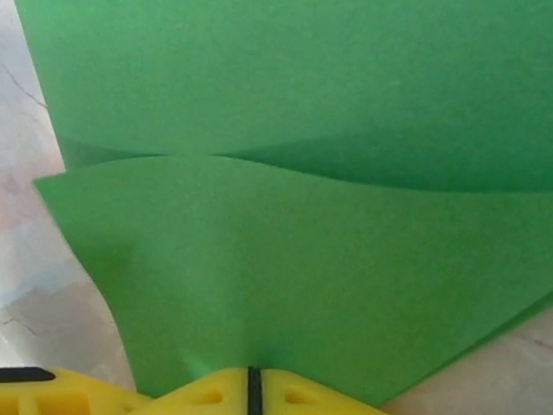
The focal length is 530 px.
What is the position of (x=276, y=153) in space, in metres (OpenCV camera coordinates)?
(0.000, -0.008, 0.074)

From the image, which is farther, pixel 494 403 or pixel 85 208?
pixel 85 208

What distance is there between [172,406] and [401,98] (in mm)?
53

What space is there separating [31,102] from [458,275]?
89mm

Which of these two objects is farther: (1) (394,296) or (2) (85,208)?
(2) (85,208)

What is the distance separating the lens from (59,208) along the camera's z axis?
10.1 cm

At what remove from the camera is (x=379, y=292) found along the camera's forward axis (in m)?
0.07

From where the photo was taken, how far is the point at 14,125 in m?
0.11

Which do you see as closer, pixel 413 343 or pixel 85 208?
pixel 413 343

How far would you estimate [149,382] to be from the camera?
11.6 centimetres

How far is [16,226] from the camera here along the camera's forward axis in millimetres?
131

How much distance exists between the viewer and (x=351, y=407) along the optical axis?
0.08m

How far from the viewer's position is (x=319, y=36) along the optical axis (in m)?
0.06

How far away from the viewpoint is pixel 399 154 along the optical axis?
0.06 metres

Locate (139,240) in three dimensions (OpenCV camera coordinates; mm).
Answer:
(-25, 6, 96)

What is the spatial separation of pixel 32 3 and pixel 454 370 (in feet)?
0.30

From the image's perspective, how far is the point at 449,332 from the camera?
6.7cm

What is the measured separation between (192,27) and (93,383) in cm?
8.2

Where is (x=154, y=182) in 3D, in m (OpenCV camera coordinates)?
(-0.021, -0.004, 0.089)

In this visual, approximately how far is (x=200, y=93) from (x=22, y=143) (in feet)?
0.19

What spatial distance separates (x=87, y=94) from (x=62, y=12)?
0.048 feet
